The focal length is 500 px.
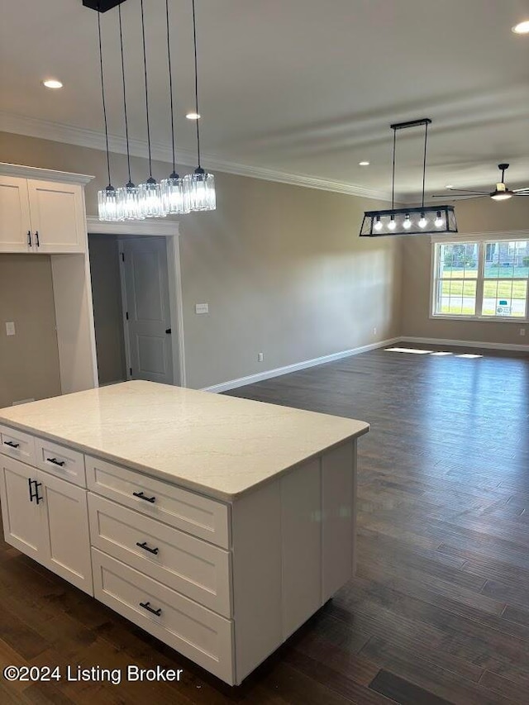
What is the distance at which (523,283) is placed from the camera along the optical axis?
9.41m

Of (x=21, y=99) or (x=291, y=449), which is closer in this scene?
(x=291, y=449)

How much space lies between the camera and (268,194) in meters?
7.05

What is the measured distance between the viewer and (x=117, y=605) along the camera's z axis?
222 cm

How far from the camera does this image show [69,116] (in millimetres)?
4383

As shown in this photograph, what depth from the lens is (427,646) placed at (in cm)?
217

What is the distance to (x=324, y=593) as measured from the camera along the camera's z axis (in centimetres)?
229

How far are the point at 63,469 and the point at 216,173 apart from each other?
4.79 m

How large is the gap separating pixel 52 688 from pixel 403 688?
1.38 metres

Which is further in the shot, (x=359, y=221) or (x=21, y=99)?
(x=359, y=221)

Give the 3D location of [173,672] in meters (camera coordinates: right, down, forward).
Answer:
(-0.37, 1.31, 2.05)

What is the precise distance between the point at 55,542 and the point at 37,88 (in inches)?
126

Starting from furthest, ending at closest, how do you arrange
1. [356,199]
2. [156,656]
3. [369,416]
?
[356,199] > [369,416] > [156,656]

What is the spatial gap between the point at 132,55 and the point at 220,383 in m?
4.17

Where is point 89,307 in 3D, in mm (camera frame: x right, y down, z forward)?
(-1588, -406, 4566)

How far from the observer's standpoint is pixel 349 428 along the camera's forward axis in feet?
7.68

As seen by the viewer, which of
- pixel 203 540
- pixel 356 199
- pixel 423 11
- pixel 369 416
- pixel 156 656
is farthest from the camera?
pixel 356 199

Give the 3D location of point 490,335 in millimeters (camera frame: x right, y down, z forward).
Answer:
(4417, -339, 9820)

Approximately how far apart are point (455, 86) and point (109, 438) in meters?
3.64

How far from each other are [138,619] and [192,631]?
343 mm

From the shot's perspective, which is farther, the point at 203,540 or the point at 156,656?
the point at 156,656

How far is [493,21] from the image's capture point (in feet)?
9.28

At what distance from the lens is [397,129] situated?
5004mm
